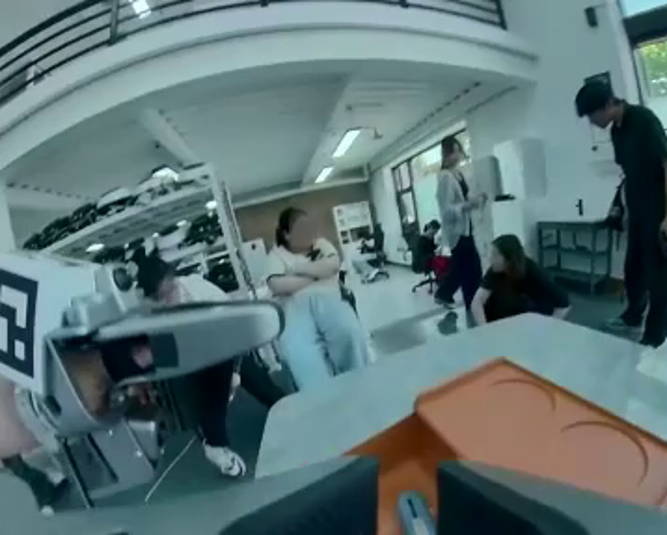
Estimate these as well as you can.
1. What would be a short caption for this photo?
People around a table in a workshop
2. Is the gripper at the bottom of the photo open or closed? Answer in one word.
Open
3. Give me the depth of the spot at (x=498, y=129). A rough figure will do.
3.1 m
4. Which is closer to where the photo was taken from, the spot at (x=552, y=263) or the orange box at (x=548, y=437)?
the orange box at (x=548, y=437)
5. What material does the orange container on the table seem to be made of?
Plastic
